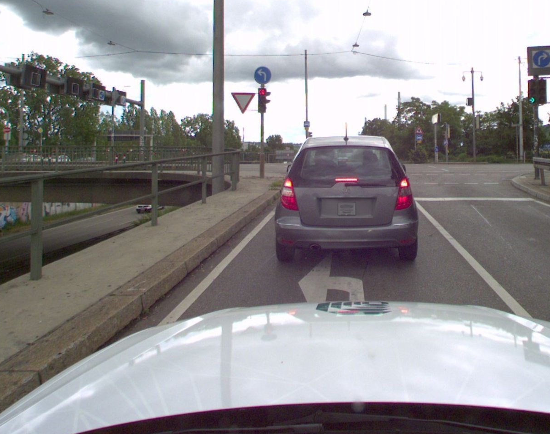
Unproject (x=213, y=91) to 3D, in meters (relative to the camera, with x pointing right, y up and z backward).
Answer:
(-1.56, 3.29, -11.78)

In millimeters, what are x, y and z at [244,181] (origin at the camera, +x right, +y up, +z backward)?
(-869, 1128, -14300)

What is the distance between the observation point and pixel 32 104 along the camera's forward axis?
7639cm

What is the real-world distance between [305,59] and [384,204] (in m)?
42.9

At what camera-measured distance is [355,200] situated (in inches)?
203

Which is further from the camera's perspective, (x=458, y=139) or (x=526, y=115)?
(x=458, y=139)

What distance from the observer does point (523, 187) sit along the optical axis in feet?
39.6

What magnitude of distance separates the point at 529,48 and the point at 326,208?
41.8ft

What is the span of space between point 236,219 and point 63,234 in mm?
43987

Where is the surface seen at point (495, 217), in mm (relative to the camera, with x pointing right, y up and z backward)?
(4181, -54, -7960)

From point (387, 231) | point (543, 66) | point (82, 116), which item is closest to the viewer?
point (387, 231)

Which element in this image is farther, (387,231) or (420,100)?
(420,100)

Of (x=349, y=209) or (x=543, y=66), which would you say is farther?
(x=543, y=66)

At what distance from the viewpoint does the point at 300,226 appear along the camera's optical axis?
527 centimetres

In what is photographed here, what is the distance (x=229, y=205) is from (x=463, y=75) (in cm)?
2349

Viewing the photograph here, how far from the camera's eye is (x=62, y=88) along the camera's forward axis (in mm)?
31385

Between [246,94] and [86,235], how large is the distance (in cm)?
3473

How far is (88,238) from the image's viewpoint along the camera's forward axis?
43.6 metres

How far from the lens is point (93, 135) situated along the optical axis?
8383 cm

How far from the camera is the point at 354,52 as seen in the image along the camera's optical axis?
34503 millimetres

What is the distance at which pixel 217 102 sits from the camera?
11787 mm

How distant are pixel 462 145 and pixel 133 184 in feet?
137

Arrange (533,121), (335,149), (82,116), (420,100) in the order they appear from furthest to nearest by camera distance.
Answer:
(82,116)
(420,100)
(533,121)
(335,149)
